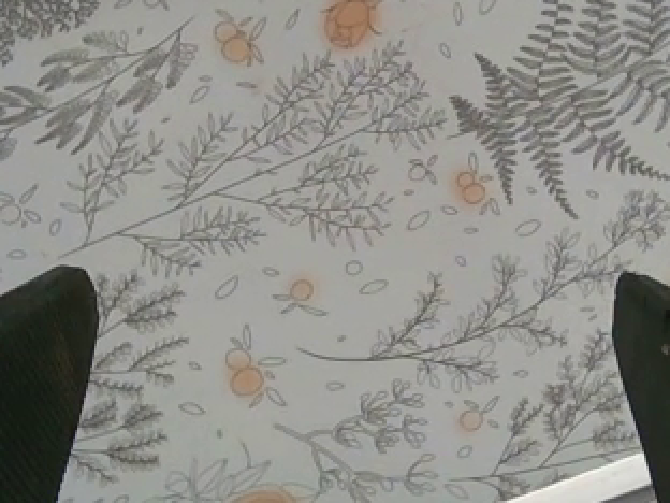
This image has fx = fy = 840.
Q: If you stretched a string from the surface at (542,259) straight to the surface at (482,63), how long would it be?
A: about 8.3 cm
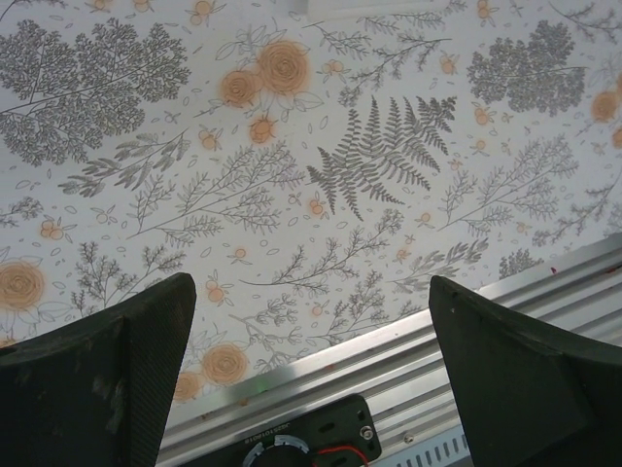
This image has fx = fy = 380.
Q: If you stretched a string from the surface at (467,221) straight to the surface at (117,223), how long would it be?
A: about 32.2 cm
